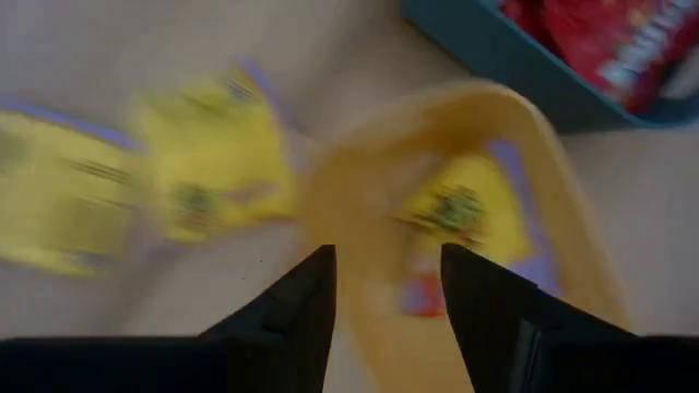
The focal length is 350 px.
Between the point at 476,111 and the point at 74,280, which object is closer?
the point at 476,111

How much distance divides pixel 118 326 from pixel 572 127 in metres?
0.244

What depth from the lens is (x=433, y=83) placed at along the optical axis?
19.4 centimetres

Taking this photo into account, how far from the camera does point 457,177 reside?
15.6cm

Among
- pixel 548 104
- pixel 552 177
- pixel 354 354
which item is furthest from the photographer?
pixel 354 354

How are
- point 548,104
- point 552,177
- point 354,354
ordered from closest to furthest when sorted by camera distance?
point 552,177
point 548,104
point 354,354

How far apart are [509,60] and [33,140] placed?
22.6cm

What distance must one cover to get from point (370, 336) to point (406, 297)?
0.092 feet

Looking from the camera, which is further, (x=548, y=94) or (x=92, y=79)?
(x=92, y=79)

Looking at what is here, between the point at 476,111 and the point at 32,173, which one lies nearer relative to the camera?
the point at 476,111

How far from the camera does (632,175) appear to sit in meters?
0.202

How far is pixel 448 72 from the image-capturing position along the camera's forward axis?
0.641 ft

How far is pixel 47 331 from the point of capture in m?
0.173

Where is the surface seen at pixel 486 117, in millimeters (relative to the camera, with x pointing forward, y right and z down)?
(144, 55, -34)

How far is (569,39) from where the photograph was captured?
0.144 meters

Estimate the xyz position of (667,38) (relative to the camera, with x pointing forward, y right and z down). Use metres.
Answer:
(0.152, 0.137, -0.070)

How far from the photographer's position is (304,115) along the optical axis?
18.8 centimetres

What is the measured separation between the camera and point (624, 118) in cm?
13.8

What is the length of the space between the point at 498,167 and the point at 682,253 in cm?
14.4

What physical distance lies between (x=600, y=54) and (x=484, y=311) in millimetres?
134

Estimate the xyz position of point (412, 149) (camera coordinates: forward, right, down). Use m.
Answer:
(0.172, 0.029, -0.025)

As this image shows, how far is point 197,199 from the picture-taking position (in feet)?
0.562

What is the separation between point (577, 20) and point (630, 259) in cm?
13.9
